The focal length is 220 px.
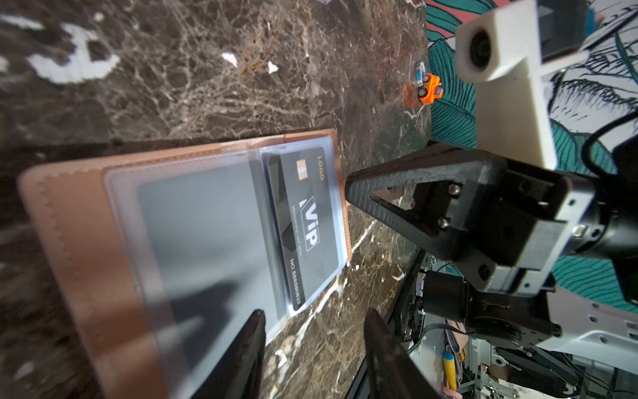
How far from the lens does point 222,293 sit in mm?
99

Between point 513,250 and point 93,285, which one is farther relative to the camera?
point 513,250

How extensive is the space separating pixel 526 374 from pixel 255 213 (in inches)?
58.18

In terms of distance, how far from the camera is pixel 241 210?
105 mm

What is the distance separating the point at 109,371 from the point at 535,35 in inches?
8.51

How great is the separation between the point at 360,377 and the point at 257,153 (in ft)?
0.760

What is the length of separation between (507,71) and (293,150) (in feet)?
0.404

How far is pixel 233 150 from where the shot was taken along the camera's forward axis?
0.345ft

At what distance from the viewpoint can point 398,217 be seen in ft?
0.485

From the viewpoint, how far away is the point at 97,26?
0.073 m

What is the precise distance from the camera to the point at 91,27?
0.072 metres

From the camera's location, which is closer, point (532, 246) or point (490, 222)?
point (532, 246)

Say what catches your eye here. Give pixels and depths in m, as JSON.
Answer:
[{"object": "card holder", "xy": [69, 224], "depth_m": 0.062}]

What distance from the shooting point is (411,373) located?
61mm

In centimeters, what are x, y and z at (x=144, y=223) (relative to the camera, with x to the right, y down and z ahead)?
(-5.7, 0.9, 7.6)

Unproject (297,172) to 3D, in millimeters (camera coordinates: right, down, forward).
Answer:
(-10, -12, 134)

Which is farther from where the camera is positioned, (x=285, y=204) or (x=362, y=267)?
(x=362, y=267)

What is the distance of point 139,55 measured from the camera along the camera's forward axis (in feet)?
0.268
